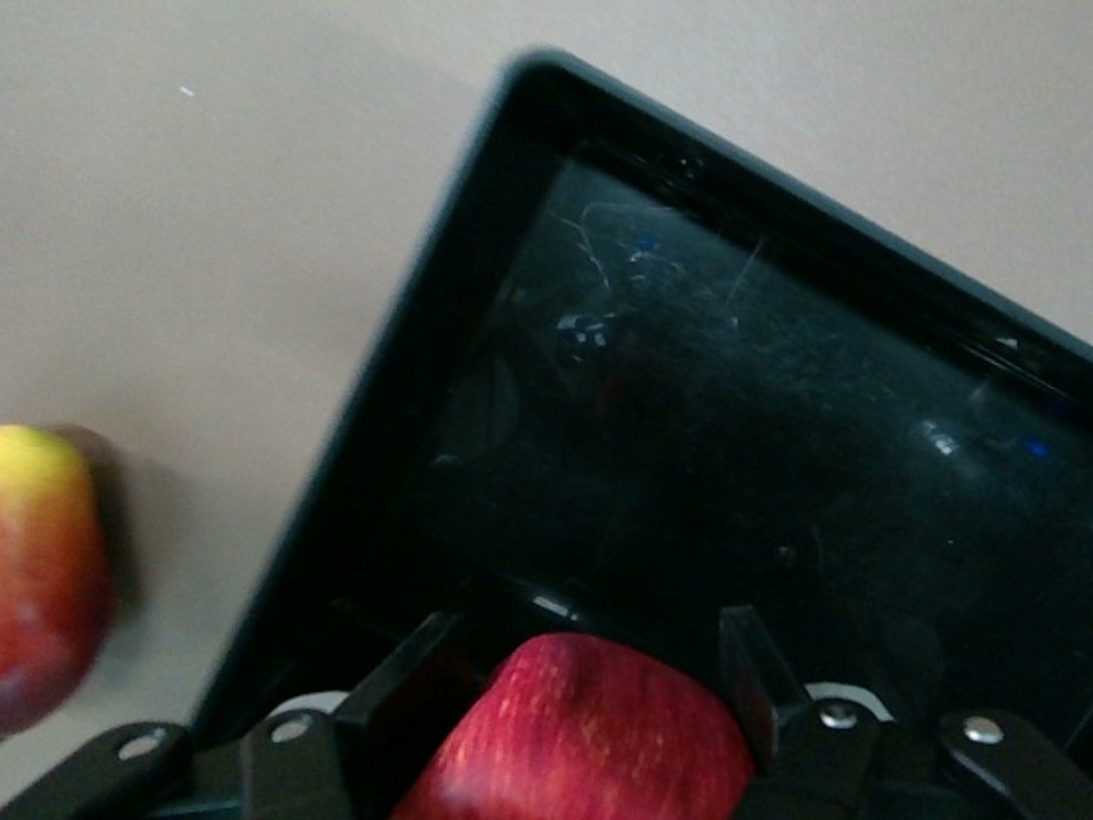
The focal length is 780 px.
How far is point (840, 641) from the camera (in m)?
0.317
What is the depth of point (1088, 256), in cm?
28.7
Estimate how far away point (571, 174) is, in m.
0.284
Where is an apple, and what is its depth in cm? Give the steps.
Pixel: (54, 569)
Opposite edges: (56, 435), (56, 705)
Size in the image = 705 − 435 = 270 px
Physical size ≈ 10.4 cm
Depth = focal length × physical size / size in the image = 780 × 10.4 / 270 = 30.0 cm
